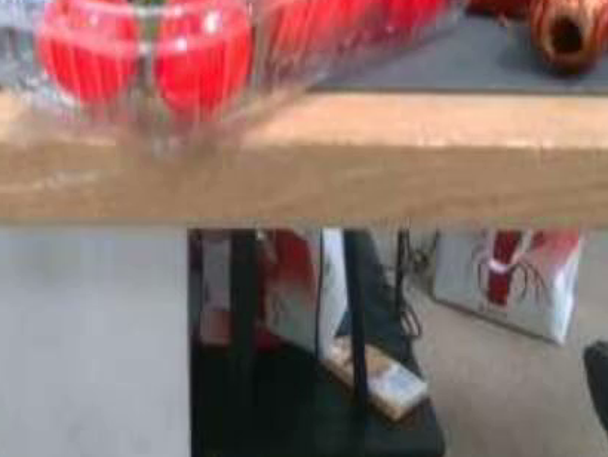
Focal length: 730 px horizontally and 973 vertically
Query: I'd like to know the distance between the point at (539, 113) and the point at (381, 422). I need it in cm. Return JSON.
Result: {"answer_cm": 101.8}
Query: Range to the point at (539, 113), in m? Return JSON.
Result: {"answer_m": 0.245}
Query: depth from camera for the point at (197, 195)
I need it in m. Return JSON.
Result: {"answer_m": 0.218}
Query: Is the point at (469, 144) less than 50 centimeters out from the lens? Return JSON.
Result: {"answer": true}
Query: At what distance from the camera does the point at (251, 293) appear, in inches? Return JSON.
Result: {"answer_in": 44.0}
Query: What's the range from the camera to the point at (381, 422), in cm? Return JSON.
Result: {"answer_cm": 122.3}
